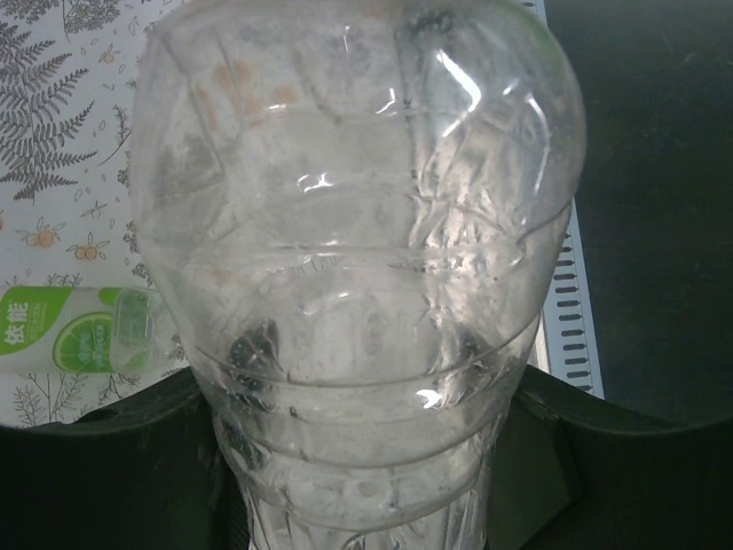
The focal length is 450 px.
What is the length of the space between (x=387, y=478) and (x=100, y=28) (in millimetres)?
439

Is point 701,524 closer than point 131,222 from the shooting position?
Yes

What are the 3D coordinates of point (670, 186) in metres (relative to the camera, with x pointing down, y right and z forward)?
(-0.076, 0.261, 0.376)

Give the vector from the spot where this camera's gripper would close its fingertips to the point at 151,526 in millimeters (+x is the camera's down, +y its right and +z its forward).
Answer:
(22, -35, -78)

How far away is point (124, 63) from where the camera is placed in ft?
1.204

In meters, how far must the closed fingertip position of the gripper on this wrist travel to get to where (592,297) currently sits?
0.280

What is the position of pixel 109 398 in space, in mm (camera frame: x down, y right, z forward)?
(91, -188, 330)

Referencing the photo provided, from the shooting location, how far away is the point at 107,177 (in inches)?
13.89

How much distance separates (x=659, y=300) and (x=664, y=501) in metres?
0.377

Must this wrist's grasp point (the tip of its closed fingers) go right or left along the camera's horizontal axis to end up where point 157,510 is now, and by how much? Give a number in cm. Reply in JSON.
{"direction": "left", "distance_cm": 3.4}

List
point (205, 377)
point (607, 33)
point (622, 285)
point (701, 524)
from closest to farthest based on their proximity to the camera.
point (701, 524), point (205, 377), point (622, 285), point (607, 33)

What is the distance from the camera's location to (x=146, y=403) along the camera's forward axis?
0.083 metres

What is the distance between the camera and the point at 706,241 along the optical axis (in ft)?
1.217

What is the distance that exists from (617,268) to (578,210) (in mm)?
57

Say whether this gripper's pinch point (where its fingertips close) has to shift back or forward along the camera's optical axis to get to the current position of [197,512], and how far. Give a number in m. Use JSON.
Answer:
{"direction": "back", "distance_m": 0.065}

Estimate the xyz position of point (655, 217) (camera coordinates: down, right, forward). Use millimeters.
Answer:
(-49, 245, 372)

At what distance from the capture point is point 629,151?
1.243 feet

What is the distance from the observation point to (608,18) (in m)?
0.397

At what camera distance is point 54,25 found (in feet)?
1.209

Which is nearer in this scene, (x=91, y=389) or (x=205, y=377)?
(x=205, y=377)

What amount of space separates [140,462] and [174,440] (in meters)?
0.011

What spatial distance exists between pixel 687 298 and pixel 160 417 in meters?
0.417

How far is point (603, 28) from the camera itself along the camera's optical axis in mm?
396

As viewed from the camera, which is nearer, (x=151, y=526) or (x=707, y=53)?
(x=151, y=526)

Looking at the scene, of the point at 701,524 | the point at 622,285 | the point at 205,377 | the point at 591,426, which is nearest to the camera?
the point at 701,524

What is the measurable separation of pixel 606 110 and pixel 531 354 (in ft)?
0.725

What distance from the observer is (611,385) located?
0.350m
